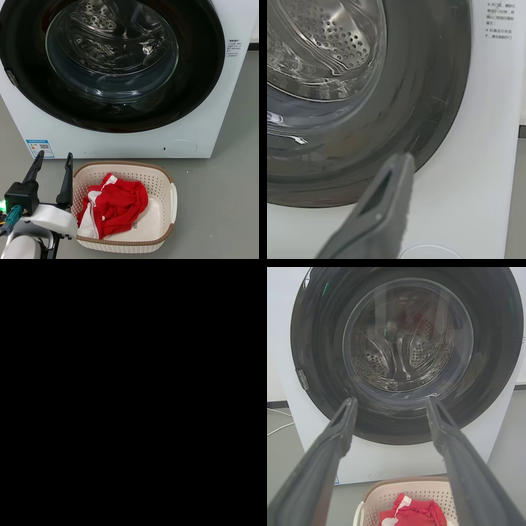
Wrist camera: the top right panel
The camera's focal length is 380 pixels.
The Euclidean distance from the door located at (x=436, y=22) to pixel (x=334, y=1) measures 7 in.
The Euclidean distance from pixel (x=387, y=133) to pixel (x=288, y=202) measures 8 in.
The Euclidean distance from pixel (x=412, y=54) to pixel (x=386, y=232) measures 14 in.
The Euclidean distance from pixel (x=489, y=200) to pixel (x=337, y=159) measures 8 in.
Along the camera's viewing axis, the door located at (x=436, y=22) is 15 in out.
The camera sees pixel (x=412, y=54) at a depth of 17 in.
